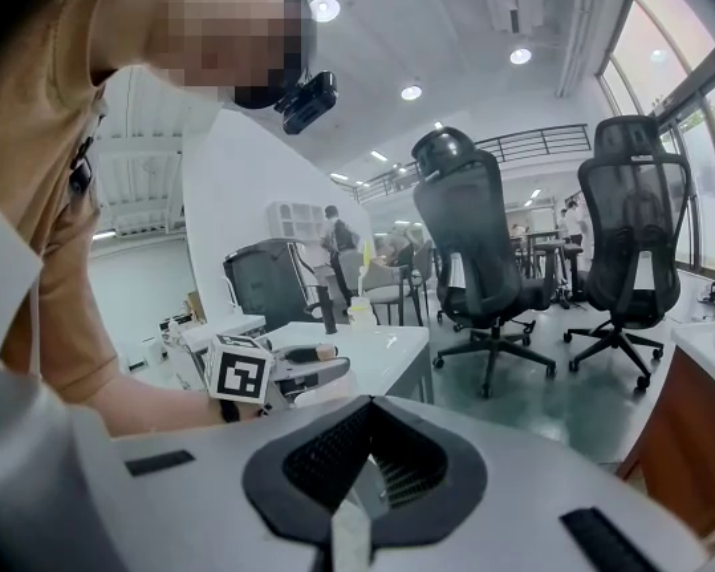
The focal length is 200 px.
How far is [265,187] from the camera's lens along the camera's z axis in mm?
2789

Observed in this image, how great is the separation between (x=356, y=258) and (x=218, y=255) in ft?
4.47

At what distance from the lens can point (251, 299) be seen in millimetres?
1599

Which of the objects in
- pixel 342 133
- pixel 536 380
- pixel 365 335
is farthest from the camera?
pixel 342 133

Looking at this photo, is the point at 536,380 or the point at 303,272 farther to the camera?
the point at 303,272

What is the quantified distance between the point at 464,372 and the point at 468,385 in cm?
11.9

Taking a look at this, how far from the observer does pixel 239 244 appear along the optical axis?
8.070 ft

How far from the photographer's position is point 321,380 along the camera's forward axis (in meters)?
0.27

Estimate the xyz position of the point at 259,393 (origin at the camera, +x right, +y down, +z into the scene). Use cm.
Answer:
(-12.0, 12.7, 21.0)

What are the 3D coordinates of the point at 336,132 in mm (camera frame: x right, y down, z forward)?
(-735, -4924, 5617)

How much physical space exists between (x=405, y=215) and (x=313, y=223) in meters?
3.46

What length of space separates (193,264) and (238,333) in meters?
1.00

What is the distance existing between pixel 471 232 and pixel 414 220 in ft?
18.14

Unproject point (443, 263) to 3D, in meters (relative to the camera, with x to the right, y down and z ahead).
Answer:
(0.440, -0.120, 0.971)

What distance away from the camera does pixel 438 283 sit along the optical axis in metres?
1.06

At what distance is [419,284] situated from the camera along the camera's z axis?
5.689 feet

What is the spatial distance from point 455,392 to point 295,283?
148.6cm

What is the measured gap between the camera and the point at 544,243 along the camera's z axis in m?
0.62

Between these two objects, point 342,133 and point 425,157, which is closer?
point 425,157

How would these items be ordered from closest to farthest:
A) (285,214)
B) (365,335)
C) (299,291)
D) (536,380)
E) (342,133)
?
(365,335) → (536,380) → (299,291) → (285,214) → (342,133)

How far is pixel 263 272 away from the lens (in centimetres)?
158.1

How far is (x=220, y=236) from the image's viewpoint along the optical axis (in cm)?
173.8

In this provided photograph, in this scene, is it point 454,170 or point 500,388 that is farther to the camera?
point 500,388
